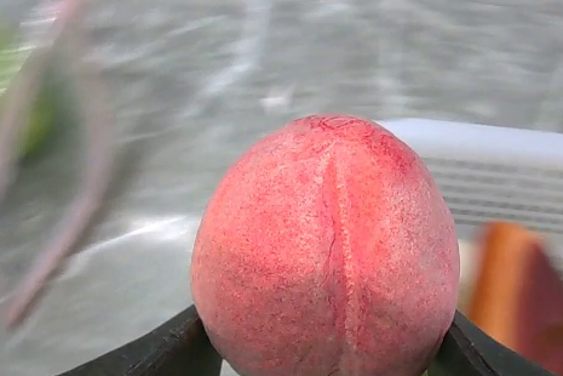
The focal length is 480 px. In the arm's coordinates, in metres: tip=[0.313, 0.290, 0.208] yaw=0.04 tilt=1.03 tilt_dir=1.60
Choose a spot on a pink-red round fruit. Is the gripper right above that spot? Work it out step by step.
Pink-red round fruit: pixel (326, 254)
Where the gripper would land: (323, 310)
Offset right in the image ≈ 0.002 m
Offset up in the image ≈ 0.011 m
Image right, in the arm's axes = (cos(yaw), sin(yaw)) = (cos(0.04), sin(0.04)) = (0.999, 0.040)
Image up, in the arm's axes = (-sin(yaw), cos(yaw)) = (-0.040, 0.999)
Move = offset right * image right + offset up * image up = 0.002 * (0.999, 0.040) + 0.011 * (-0.040, 0.999) = (0.002, 0.011) m
Goal = tip + move = (0.313, 0.290) + (0.002, 0.011) = (0.315, 0.301) m
Length of the move = sqrt(0.002^2 + 0.011^2) = 0.011 m
Lined up (within 0.02 m)? 0.011 < 0.02, so yes
